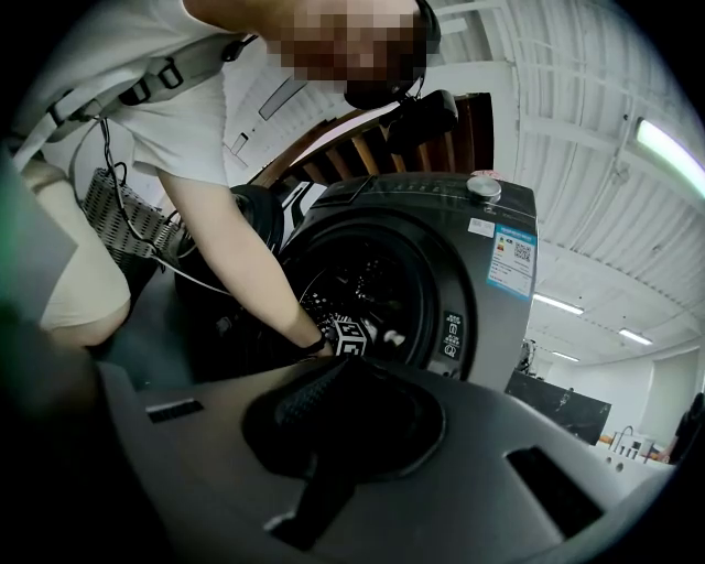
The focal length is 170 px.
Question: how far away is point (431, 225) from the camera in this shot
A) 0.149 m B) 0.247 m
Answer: B

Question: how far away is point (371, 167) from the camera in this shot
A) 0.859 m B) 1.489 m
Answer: B

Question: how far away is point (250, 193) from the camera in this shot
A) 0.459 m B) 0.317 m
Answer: A

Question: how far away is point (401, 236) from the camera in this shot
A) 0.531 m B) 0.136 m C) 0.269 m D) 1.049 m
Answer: C

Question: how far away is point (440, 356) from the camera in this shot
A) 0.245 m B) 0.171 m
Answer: B

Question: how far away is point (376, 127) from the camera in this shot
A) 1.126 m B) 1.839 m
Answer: A

